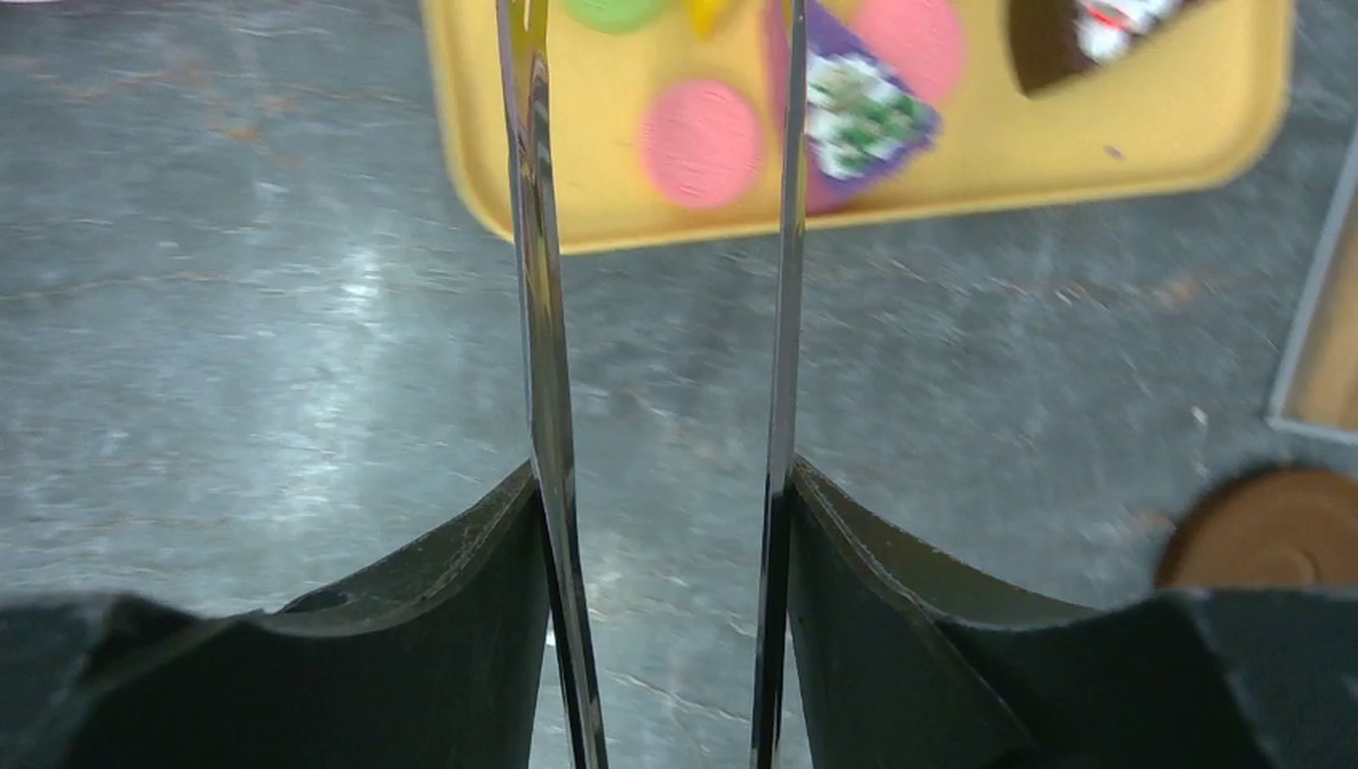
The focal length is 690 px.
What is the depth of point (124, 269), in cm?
23.4
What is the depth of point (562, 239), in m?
0.245
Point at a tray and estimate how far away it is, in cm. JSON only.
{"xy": [1157, 127], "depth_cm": 26.5}
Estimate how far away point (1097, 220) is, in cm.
27.3
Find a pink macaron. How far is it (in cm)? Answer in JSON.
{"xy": [700, 143], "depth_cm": 24.1}
